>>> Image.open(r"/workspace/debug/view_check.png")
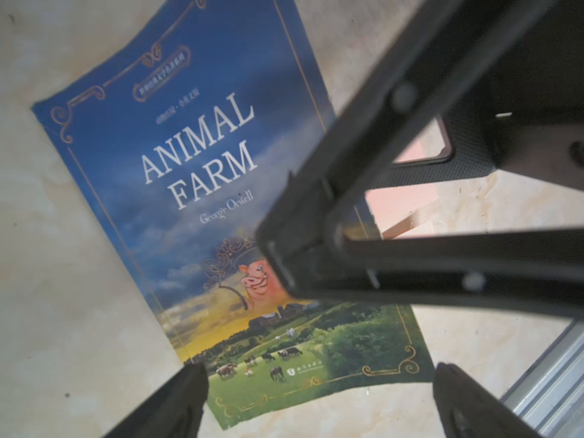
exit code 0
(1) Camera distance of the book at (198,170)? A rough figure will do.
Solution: 5 inches.
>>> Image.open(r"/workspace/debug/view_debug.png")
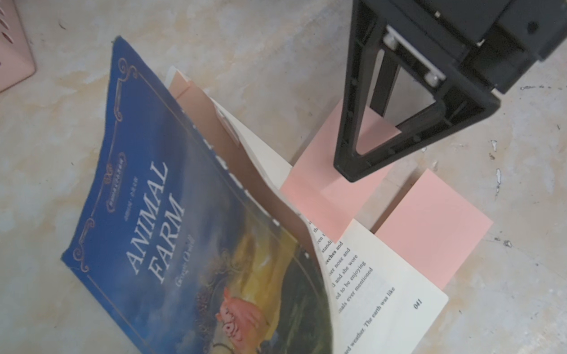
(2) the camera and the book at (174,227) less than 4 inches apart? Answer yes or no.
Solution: No.
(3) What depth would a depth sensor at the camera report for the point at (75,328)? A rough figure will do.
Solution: 8 inches.
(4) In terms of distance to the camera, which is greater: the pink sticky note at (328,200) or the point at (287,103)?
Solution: The point at (287,103).
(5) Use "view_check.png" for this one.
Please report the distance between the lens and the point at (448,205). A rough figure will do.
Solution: 7 inches.
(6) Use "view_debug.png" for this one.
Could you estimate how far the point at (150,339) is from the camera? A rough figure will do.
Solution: 7 inches.
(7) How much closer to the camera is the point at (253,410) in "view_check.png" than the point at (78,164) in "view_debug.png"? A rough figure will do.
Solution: 3 inches.
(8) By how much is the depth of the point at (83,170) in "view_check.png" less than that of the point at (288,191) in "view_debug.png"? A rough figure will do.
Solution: 2 inches.
